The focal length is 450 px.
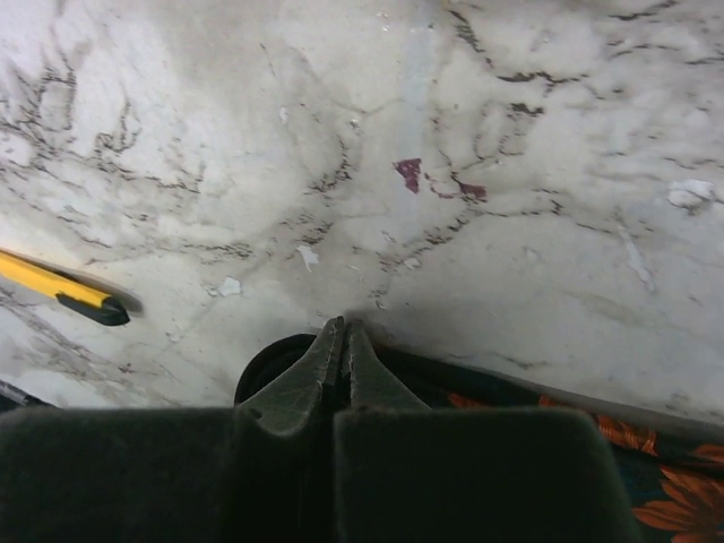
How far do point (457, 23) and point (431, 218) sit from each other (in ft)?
0.152

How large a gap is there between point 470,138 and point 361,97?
2.9 cm

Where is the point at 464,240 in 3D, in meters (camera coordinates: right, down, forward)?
(0.026, -0.009, 0.119)

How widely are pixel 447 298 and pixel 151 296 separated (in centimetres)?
13.2

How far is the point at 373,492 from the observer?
0.030 m

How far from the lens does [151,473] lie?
31 mm

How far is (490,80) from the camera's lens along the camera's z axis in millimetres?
97

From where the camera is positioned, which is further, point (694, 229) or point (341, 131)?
point (341, 131)

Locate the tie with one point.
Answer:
[669, 481]

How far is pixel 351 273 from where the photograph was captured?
14.0 centimetres

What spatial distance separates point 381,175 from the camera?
11.9 centimetres

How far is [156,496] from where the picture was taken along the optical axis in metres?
0.030

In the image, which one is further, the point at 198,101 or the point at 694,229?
the point at 198,101

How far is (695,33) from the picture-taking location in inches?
3.13

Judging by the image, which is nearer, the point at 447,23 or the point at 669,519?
the point at 447,23

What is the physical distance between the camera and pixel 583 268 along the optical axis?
4.30 inches

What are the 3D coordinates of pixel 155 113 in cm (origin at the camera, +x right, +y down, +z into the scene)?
(-6.7, -5.1, 14.0)

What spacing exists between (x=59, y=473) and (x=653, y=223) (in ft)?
0.366
